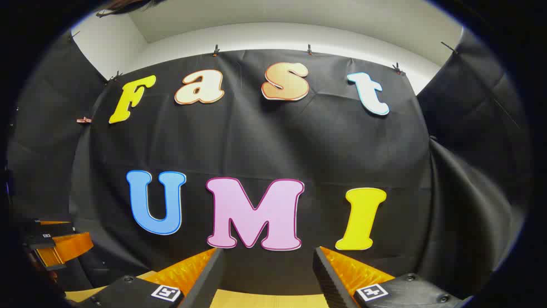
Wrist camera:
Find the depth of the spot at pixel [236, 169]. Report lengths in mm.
631 mm
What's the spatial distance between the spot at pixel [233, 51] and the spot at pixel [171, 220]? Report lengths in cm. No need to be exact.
96 cm
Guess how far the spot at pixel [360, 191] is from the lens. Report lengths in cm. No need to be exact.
60 cm
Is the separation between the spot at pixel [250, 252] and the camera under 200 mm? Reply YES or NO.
NO
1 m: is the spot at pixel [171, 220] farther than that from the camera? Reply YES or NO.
NO
